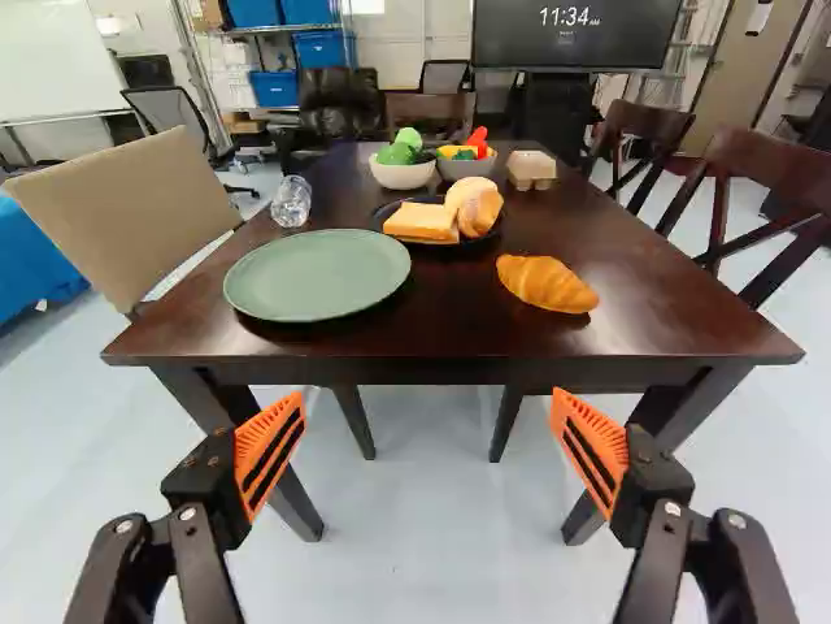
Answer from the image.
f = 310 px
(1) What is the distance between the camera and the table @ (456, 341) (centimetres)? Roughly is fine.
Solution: 34
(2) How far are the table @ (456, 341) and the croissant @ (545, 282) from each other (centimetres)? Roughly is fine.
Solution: 13
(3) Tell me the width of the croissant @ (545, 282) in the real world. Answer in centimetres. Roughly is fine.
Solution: 7
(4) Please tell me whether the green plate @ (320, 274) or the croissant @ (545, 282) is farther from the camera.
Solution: green plate
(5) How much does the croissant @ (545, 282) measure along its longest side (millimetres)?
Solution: 128
